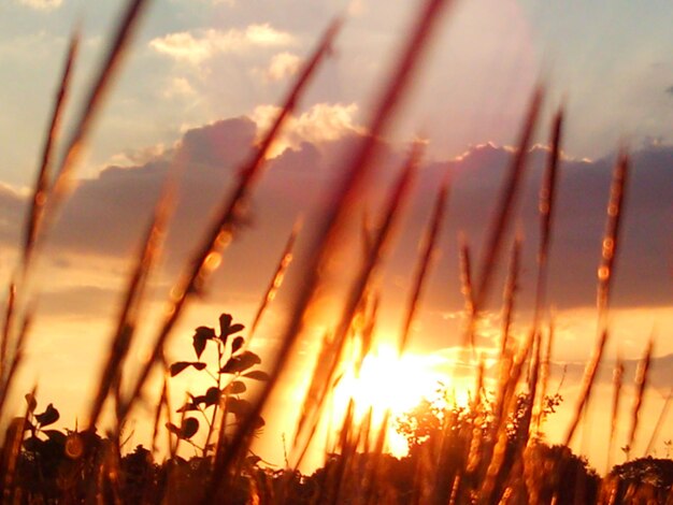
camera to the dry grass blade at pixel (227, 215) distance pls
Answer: About 31.6 in.
